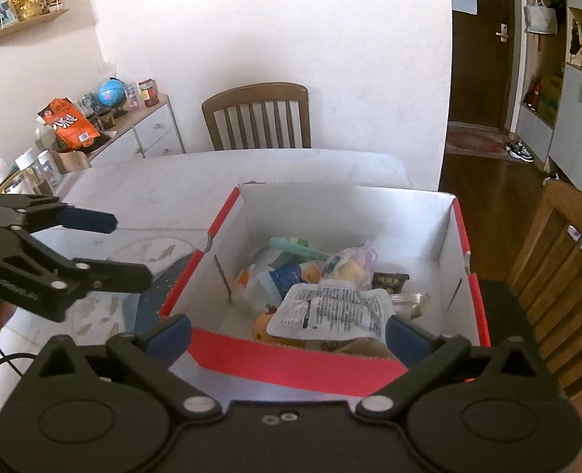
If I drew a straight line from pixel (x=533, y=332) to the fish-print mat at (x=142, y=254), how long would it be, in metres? 0.888 m
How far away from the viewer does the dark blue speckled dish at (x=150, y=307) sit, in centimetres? 38.2 cm
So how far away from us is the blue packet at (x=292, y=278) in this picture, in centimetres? 32.7 cm
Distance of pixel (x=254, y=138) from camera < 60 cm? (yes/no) No
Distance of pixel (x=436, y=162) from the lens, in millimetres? 1257 mm
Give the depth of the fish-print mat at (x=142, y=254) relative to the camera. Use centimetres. 46.9 cm
